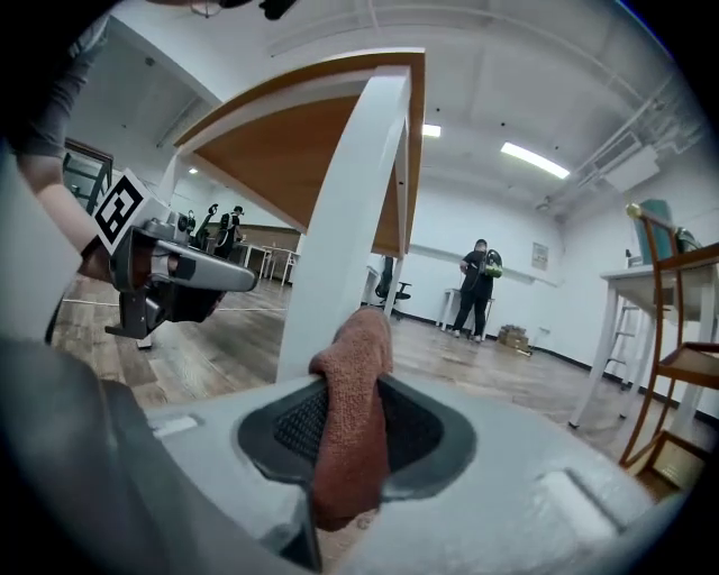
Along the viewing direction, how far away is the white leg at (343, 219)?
Roughly 13.5 cm.

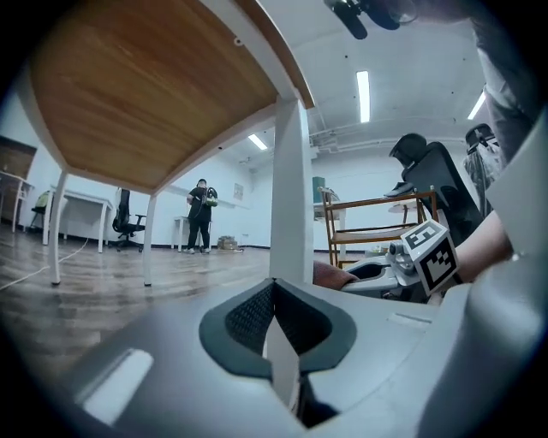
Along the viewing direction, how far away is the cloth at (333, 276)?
Roughly 18.4 cm.

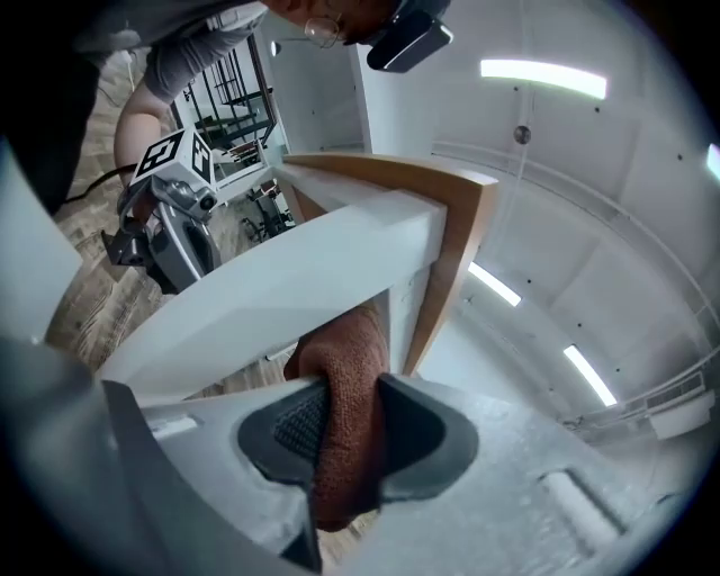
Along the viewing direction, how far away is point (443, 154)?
Roughly 248.5 cm.

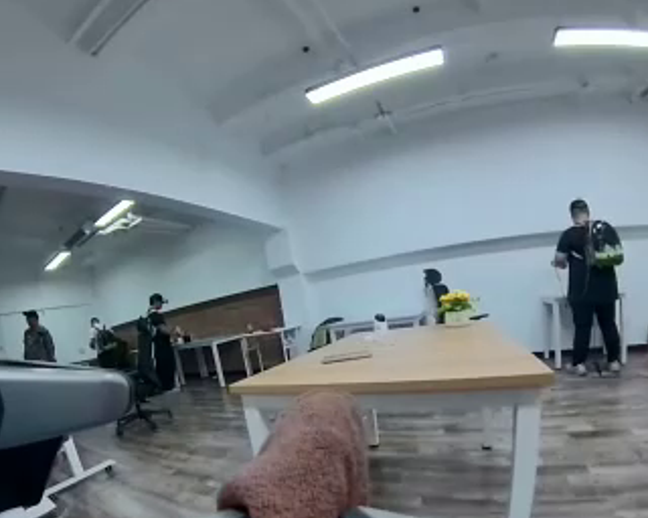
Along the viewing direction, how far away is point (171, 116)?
Roughly 284.6 cm.

